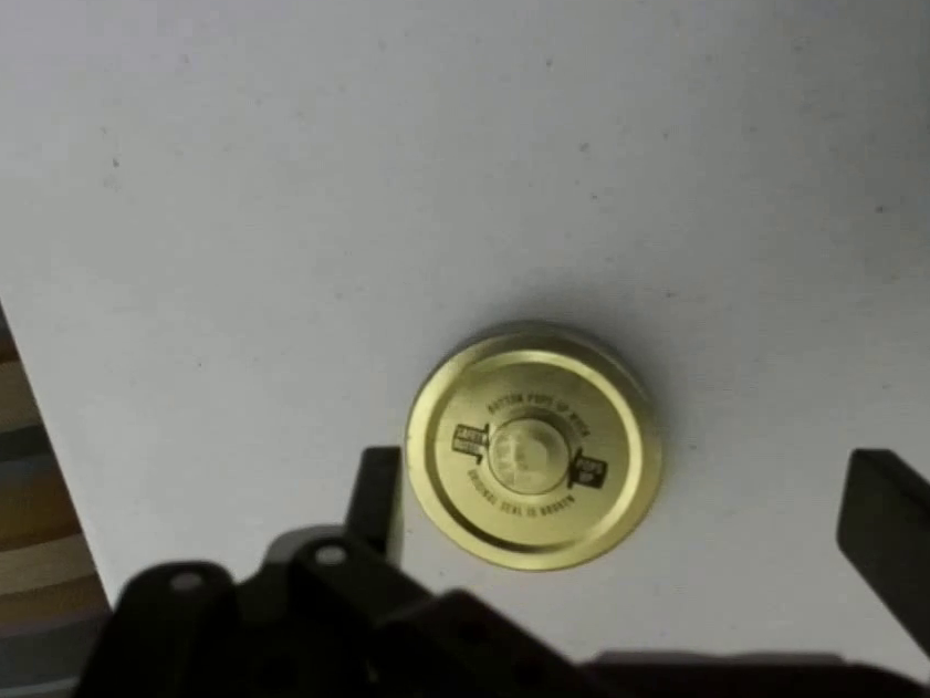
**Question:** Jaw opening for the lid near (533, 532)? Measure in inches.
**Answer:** 2.5 inches

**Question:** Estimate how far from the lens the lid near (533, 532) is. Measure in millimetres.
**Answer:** 208 millimetres

